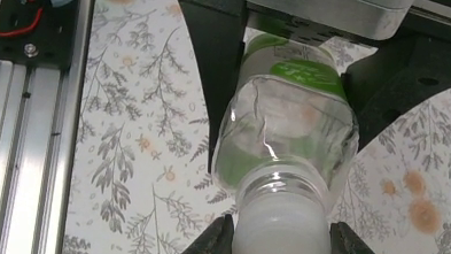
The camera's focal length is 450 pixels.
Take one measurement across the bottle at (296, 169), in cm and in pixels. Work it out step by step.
True size ≈ 5.7 cm
Endpoints: (216, 150), (344, 181)
Size in pixels = √((344 − 216)² + (181 − 150)²) = 132 px
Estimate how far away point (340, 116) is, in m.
0.191
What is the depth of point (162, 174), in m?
0.444
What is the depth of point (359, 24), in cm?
10.5
